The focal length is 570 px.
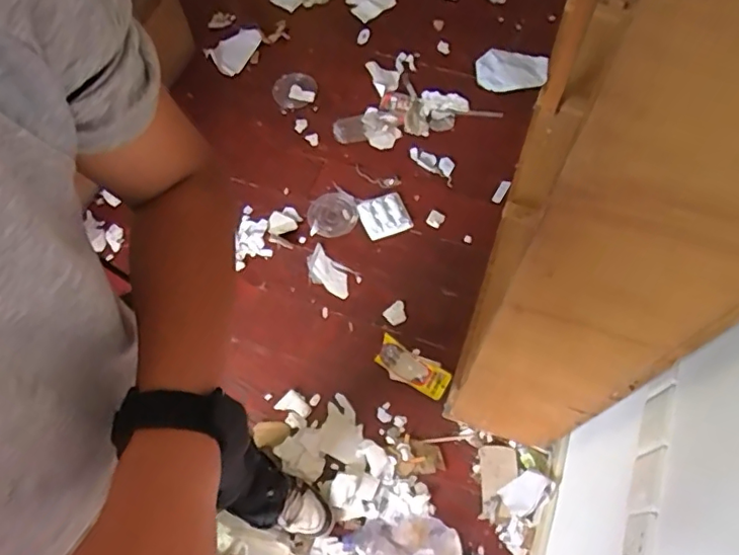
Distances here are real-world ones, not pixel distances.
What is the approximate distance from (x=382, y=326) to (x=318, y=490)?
0.412 meters

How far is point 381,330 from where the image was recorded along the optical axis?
55.44 inches

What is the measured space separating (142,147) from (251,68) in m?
1.550

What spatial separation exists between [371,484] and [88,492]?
982 millimetres

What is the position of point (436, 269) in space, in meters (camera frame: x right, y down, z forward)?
(0.178, -0.020, 1.498)

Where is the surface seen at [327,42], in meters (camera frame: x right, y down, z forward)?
(-0.134, -0.752, 1.807)

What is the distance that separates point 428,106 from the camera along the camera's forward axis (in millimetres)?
1680

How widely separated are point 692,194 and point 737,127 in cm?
7.1

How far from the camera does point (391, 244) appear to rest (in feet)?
4.992

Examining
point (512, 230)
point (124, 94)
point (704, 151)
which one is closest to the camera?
point (124, 94)

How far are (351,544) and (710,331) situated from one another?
2.915 ft

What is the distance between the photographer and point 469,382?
3.274 feet

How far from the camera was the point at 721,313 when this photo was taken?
549 millimetres

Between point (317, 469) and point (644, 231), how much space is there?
0.986 metres

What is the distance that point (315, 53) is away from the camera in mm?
1805

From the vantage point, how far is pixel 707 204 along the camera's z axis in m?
0.443

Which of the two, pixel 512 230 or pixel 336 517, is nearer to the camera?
pixel 336 517

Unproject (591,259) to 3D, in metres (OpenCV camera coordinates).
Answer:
(0.214, -0.017, 0.545)

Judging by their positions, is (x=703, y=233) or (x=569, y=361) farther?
(x=569, y=361)

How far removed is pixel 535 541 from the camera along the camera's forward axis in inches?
47.02

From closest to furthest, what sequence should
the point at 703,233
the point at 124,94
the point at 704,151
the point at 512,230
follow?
the point at 124,94 < the point at 704,151 < the point at 703,233 < the point at 512,230

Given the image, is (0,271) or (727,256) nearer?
(0,271)

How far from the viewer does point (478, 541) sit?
120.8 centimetres
